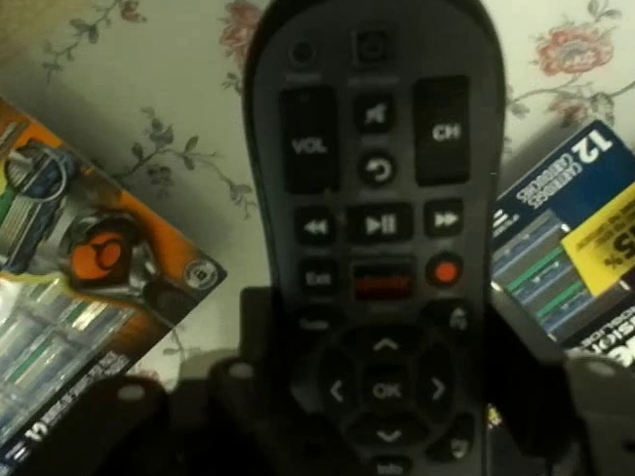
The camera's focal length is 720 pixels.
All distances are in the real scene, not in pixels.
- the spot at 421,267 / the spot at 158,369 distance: 23 cm
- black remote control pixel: 379,133
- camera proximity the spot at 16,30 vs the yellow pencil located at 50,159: no yellow pencil in view
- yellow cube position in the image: not in the image
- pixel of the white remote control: not visible
